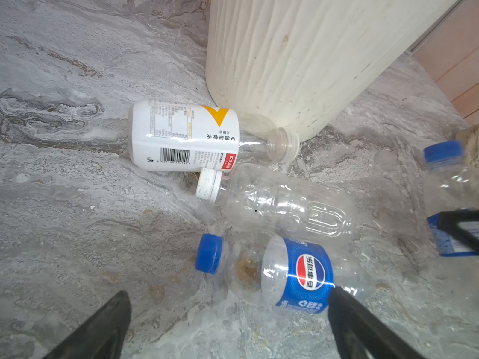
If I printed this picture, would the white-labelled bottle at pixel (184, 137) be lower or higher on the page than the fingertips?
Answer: higher
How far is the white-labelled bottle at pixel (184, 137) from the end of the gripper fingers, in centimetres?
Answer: 13.7 centimetres
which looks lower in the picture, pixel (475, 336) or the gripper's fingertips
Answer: pixel (475, 336)
